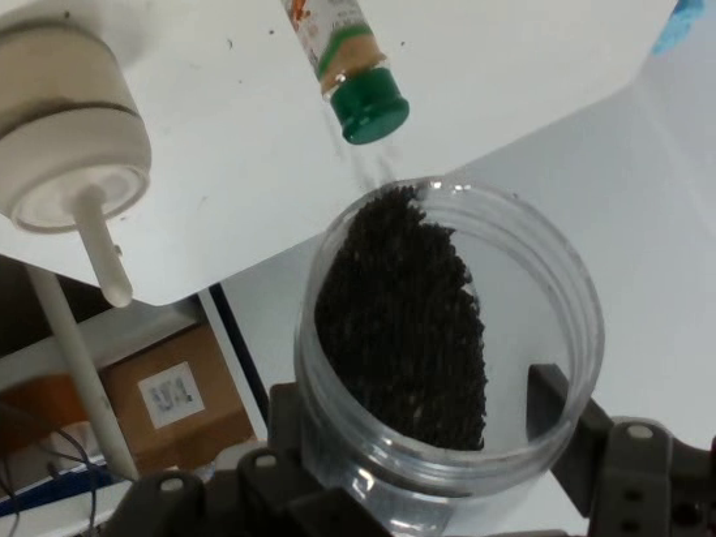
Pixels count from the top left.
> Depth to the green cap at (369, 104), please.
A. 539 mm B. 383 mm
B.
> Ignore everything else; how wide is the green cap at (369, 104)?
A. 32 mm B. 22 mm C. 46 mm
A.
